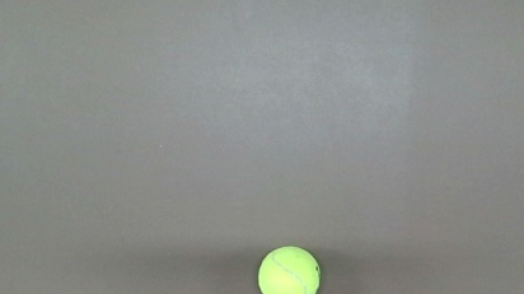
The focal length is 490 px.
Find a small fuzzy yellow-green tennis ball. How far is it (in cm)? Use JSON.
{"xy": [288, 271], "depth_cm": 46.7}
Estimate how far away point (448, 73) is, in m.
0.520
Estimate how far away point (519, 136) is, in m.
0.531
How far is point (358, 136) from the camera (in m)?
0.533
